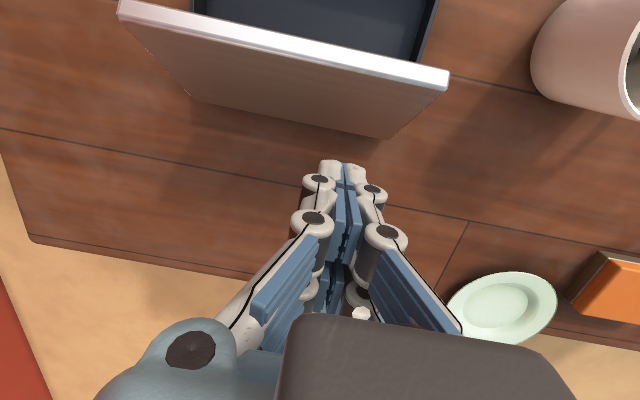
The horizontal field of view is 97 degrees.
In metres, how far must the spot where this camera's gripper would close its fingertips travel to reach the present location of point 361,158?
0.18

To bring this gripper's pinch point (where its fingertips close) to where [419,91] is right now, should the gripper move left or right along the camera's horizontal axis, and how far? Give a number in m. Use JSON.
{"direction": "right", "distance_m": 0.050}

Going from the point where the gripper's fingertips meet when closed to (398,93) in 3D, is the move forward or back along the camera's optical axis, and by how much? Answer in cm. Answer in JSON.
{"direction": "forward", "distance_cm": 2.2}

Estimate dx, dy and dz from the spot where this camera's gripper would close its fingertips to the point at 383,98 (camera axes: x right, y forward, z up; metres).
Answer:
(0.033, 0.032, 0.073)

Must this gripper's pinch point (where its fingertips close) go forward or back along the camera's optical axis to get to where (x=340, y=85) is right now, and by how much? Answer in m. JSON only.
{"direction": "forward", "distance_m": 0.026}

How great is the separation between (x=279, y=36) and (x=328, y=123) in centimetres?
10.3

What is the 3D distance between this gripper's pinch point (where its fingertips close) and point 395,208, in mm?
215

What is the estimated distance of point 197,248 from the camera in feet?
1.27

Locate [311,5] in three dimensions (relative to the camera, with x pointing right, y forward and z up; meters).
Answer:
(-0.008, 0.253, 0.173)

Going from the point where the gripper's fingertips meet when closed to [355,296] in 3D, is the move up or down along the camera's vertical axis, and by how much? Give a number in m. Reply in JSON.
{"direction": "down", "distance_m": 0.028}

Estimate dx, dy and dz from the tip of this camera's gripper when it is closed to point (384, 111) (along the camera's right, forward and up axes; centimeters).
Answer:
(3.8, 5.2, 7.1)

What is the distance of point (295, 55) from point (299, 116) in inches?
3.63

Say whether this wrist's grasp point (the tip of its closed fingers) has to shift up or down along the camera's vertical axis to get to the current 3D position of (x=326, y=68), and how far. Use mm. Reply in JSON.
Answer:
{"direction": "up", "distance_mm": 81}

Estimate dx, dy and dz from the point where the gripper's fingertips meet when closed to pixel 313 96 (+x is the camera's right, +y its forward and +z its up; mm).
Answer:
(-12, 50, 81)

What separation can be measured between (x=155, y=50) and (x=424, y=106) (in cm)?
17.2

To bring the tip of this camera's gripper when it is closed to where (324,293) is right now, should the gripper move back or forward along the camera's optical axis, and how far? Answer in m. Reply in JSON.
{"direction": "back", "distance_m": 0.034}

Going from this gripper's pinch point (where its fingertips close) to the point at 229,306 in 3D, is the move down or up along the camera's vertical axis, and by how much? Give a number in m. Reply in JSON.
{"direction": "down", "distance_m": 0.016}

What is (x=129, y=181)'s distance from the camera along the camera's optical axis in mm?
346

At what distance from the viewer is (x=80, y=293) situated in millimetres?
1607

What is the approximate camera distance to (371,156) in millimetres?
318
